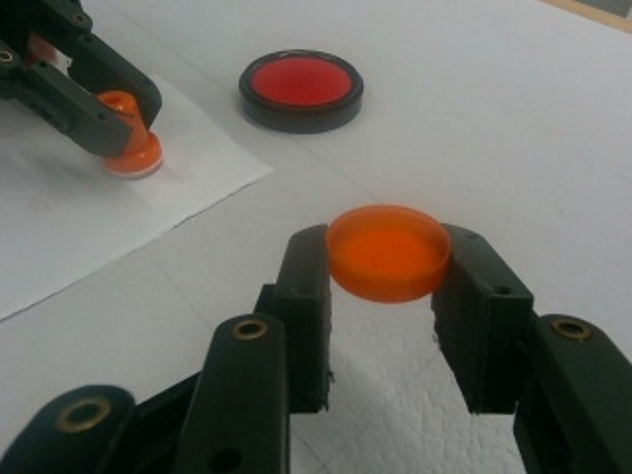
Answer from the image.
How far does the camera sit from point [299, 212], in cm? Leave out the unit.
18.8
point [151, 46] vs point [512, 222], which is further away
point [151, 46]
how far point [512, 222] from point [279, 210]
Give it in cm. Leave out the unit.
10.3
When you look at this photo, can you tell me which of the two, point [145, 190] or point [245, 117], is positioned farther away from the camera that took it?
point [245, 117]
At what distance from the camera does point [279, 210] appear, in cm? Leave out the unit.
18.9
